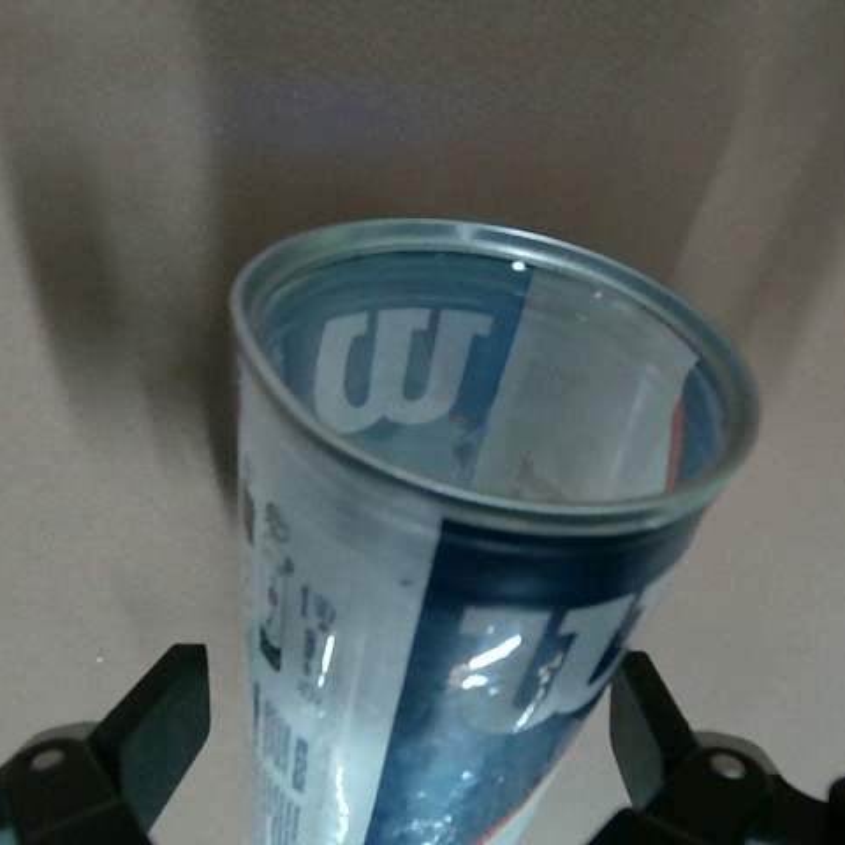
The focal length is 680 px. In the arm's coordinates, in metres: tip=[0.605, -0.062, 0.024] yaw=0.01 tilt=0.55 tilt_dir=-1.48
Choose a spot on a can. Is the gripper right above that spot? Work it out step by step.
Can: pixel (497, 426)
Going straight down, the gripper lands at: (410, 581)
Error right in the picture ≈ 0.022 m
Error up in the picture ≈ 0.063 m
Picture right, in the arm's axes = (cos(yaw), sin(yaw)) = (cos(0.01), sin(0.01)) = (1.000, 0.010)
Picture up, in the arm's axes = (-sin(yaw), cos(yaw)) = (-0.010, 1.000)
Move = error right × picture right + error up × picture up = 0.022 × (1.000, 0.010) + 0.063 × (-0.010, 1.000) = (0.021, 0.063) m
Target = tip + move = (0.605, -0.062) + (0.021, 0.063) = (0.626, 0.001) m
Distance to move = √(0.021² + 0.063²) = 0.066 m
Lined up (within 0.02 m)? 0.066 ≥ 0.02, so no
